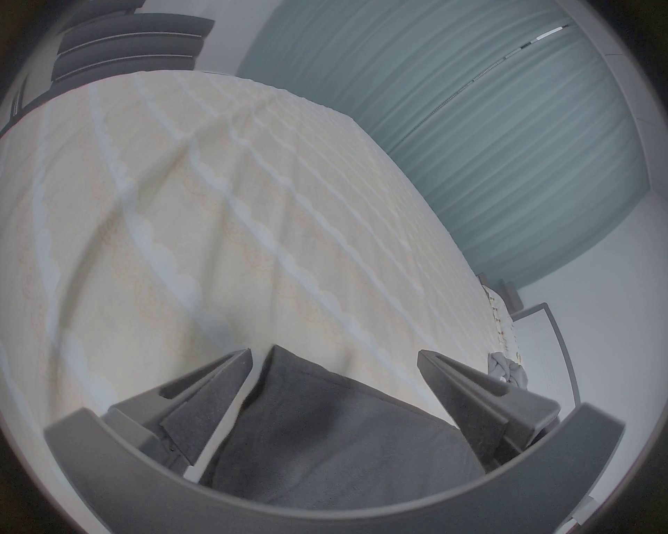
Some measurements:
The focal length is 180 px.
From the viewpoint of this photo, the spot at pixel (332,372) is 5.0 in away.
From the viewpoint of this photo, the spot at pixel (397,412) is 5.3 in away.
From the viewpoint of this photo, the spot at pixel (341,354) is 5.5 in away.
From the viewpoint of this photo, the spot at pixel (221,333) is 3.7 in away.
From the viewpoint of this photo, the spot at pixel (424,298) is 11.4 in away.
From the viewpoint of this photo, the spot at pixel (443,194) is 45.4 in away.
